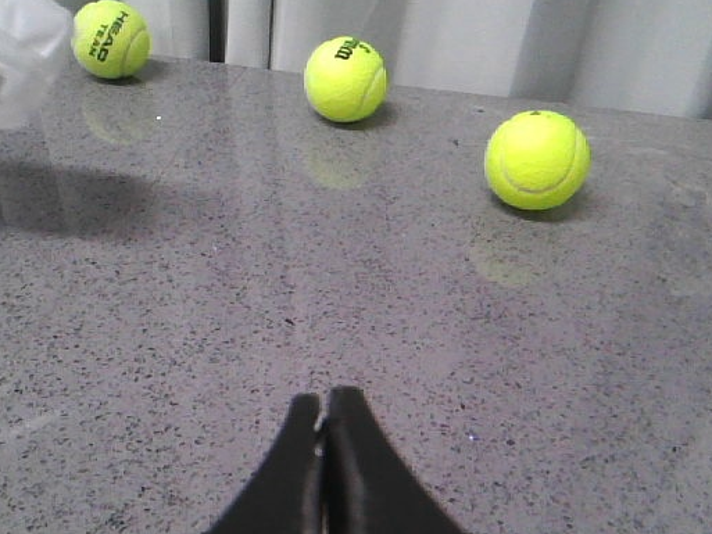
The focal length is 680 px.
What gripper opening do I need for the Wilson tennis ball at (539, 150)?
6.7 centimeters
